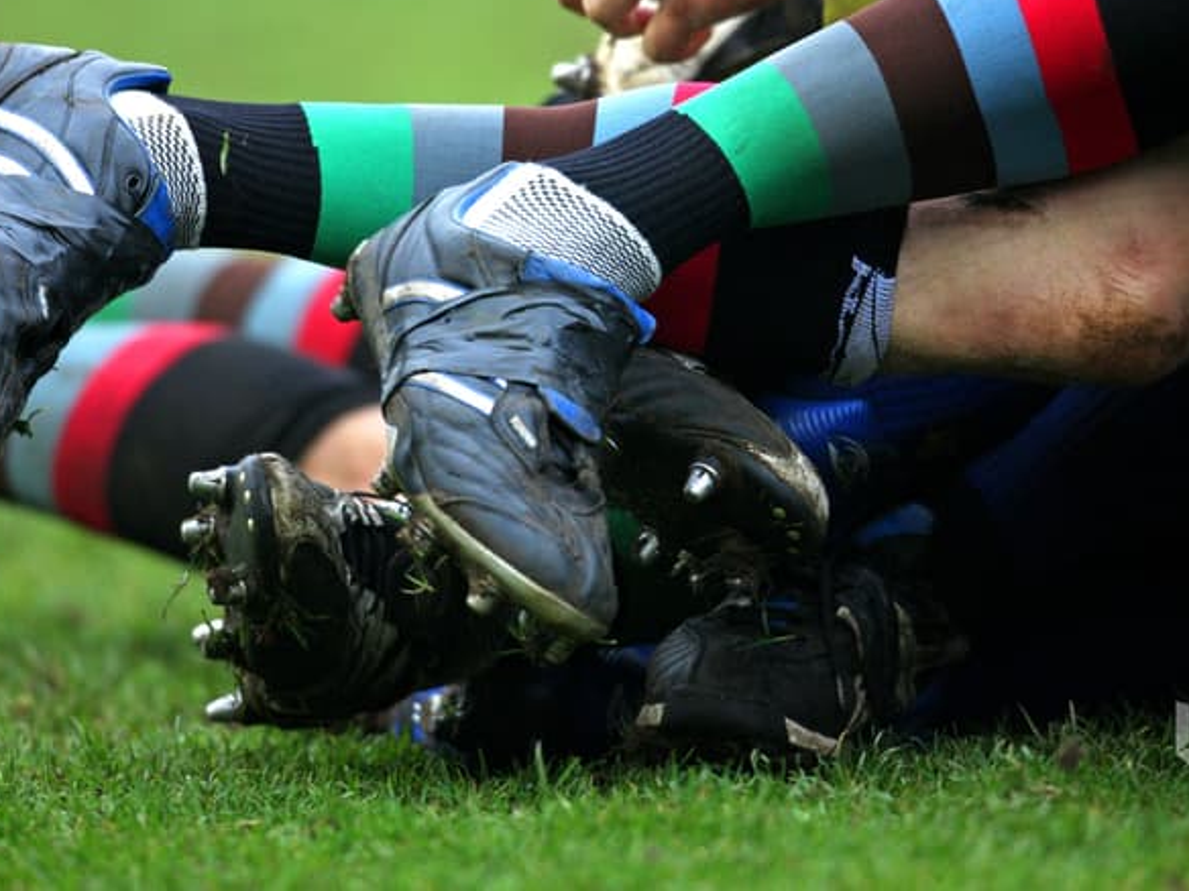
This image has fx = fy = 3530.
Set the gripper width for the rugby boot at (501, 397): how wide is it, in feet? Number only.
0.4
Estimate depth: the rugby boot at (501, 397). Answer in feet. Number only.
5.4
